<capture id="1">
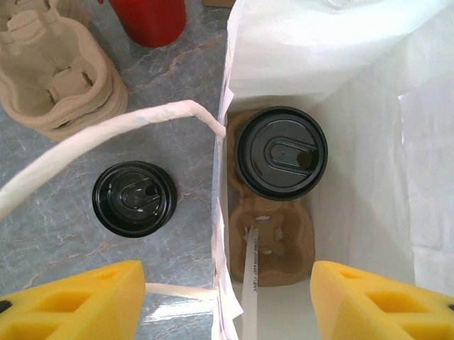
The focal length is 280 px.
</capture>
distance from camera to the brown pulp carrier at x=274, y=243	15.0 in
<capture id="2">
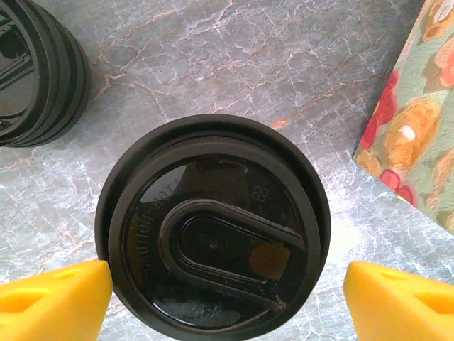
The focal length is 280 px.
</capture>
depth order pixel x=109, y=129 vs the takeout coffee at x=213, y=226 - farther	pixel x=109, y=129
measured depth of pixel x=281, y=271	3.9 in
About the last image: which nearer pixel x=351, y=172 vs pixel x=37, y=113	pixel x=37, y=113
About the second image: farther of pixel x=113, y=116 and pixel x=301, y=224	pixel x=113, y=116
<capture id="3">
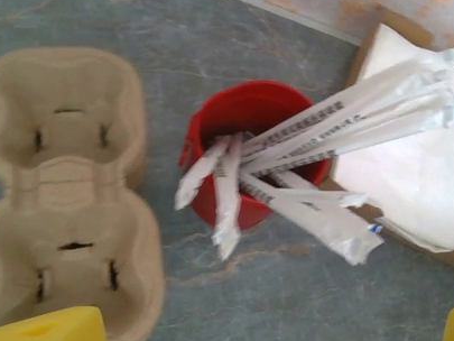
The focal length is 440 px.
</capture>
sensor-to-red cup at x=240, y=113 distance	14.5 in
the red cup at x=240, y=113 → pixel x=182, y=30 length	5.6 in
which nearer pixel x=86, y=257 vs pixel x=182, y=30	pixel x=86, y=257
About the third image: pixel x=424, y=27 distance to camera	18.8 in
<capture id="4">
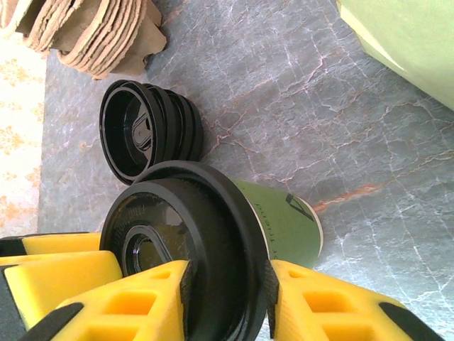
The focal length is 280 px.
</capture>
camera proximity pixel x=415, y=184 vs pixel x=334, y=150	pixel x=415, y=184
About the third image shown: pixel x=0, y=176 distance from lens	11.2 in
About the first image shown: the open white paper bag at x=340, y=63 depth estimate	8.4 in
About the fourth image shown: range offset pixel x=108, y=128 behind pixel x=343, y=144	3.0 in
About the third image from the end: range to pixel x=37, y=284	2.8 in
